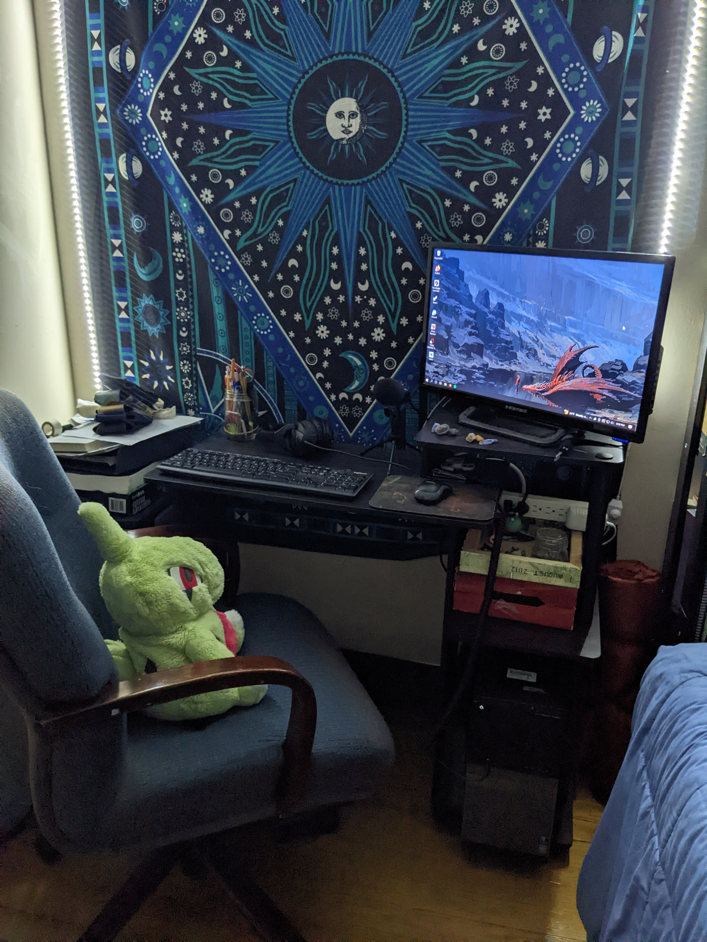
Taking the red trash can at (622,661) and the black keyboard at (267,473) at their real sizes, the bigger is the red trash can.
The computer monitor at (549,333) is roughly 0.5 metres across.
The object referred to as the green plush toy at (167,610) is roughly 0.4 metres long.
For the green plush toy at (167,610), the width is 0.2 metres.
